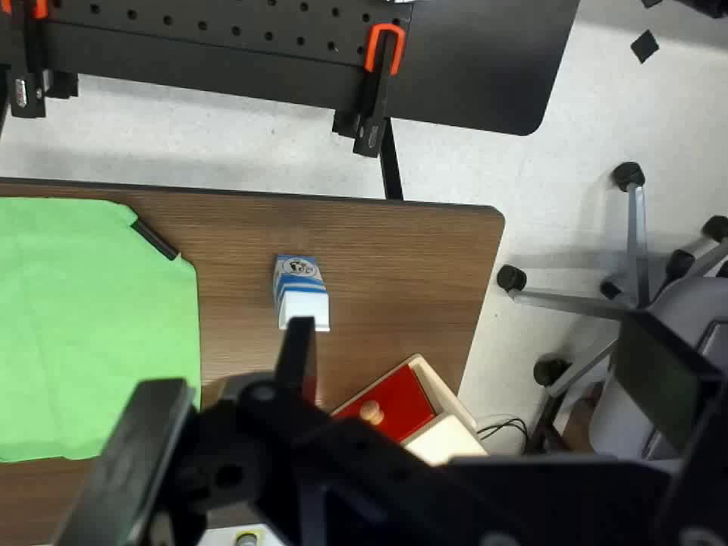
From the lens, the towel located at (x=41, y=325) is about 52cm away.
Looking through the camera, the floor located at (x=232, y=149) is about 117cm away.
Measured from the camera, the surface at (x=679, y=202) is 150cm away.
